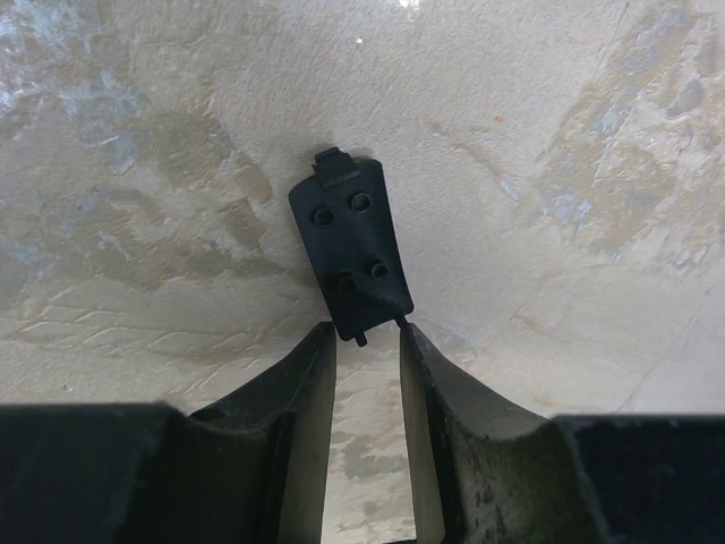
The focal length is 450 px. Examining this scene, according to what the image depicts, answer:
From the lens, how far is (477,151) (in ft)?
0.443

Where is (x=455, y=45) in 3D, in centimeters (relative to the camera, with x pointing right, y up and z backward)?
(2.2, 6.0, -11.5)

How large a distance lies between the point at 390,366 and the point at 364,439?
4.5 centimetres

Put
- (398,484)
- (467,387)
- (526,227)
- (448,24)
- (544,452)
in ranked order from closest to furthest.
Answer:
(544,452) → (467,387) → (448,24) → (526,227) → (398,484)

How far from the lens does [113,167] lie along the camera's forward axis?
0.103 meters

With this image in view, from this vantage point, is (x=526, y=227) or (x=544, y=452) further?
(x=526, y=227)

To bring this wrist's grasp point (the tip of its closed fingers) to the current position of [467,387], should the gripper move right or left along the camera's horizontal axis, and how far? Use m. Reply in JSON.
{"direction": "right", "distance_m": 0.021}

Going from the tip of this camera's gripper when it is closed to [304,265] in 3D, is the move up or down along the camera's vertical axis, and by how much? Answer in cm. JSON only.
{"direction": "up", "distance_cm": 2.2}

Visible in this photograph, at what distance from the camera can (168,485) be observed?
35 millimetres

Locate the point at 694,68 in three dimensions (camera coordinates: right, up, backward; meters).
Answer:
(0.108, 0.070, -0.146)

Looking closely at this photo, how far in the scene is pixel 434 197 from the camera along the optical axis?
0.139m

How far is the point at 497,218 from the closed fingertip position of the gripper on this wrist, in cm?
5.9

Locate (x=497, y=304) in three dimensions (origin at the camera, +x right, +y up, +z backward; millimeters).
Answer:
(51, -10, -179)

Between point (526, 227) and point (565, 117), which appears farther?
point (526, 227)

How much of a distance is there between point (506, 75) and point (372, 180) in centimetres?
4.8

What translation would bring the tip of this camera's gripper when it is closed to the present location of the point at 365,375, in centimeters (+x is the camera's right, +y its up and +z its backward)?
(-0.1, -2.0, -2.6)

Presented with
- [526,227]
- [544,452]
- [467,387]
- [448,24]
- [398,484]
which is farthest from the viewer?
[398,484]

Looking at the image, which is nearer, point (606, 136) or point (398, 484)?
point (606, 136)

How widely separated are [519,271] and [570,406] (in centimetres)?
12.5

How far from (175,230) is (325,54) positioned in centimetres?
5.8

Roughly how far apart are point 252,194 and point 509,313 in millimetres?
117

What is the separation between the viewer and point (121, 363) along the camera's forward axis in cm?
13.3

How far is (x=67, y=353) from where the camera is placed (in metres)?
0.125

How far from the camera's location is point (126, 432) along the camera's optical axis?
33mm

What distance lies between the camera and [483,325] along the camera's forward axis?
0.604 ft

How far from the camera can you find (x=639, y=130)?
0.503 ft
